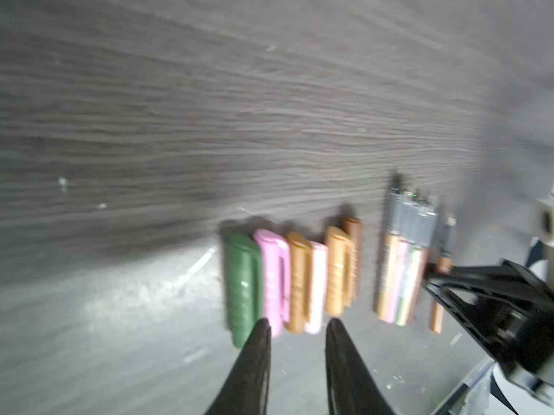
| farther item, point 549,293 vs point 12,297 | point 549,293 |
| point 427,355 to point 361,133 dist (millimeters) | 332 |
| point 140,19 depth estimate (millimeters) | 81 |
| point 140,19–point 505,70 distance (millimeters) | 299 |
